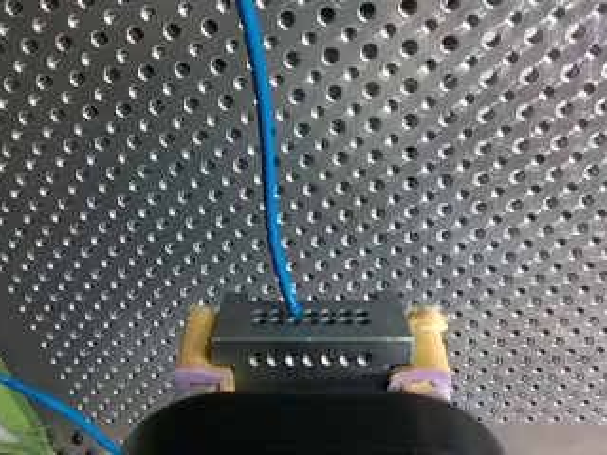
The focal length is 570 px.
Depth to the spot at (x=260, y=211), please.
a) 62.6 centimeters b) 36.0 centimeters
b

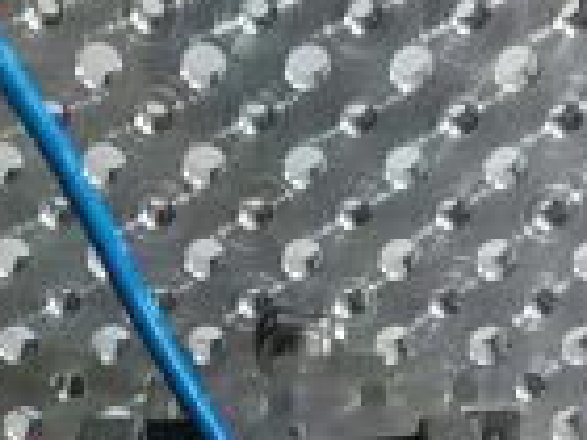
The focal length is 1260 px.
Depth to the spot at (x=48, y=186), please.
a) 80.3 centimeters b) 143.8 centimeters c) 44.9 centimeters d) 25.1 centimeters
d

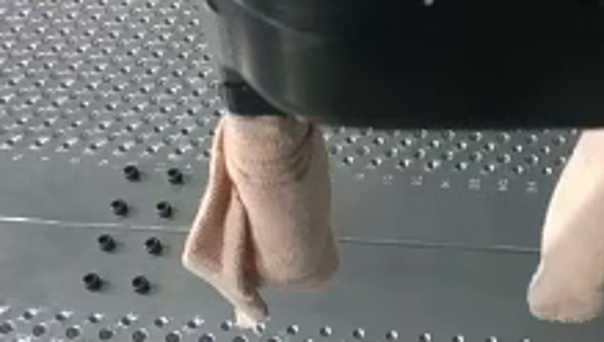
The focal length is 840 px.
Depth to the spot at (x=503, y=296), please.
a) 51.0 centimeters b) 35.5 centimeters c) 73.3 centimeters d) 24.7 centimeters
a

